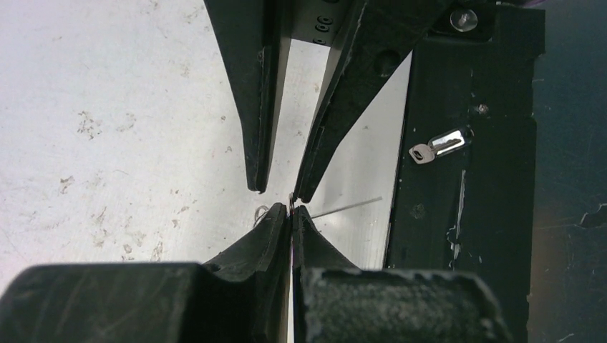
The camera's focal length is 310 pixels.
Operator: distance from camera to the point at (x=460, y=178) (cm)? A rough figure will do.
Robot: 31 cm
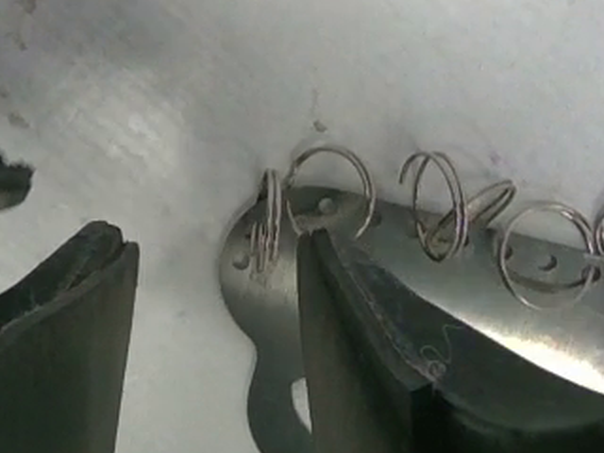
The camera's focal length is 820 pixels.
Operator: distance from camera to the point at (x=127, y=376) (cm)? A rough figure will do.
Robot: 21 cm
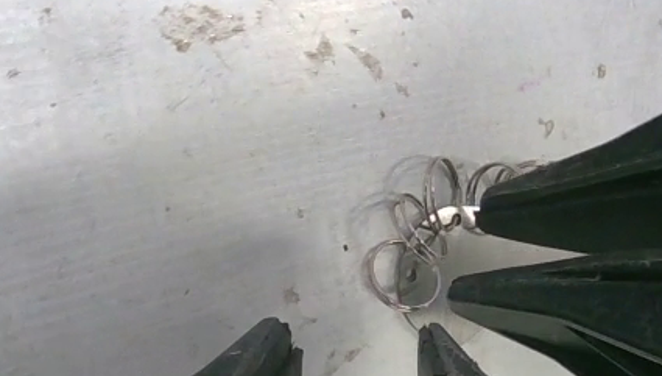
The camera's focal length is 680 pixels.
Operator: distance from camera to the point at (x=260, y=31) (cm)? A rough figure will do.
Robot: 18 cm
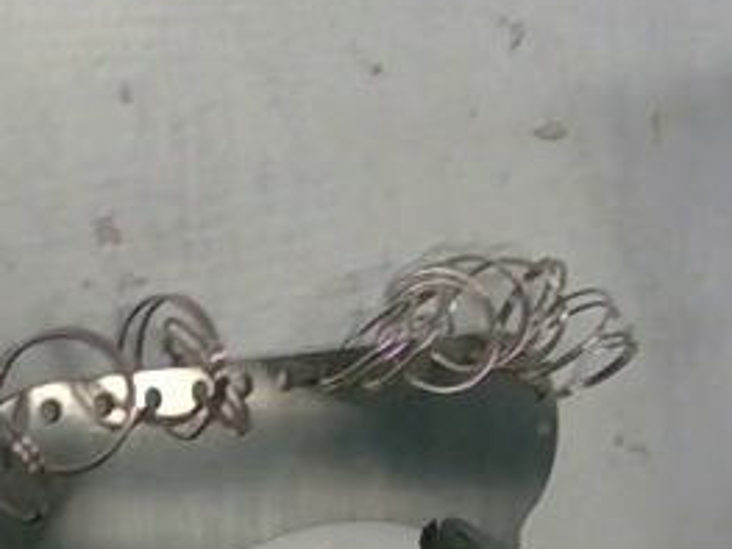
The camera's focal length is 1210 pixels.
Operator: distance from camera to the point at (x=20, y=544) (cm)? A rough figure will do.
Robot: 18 cm
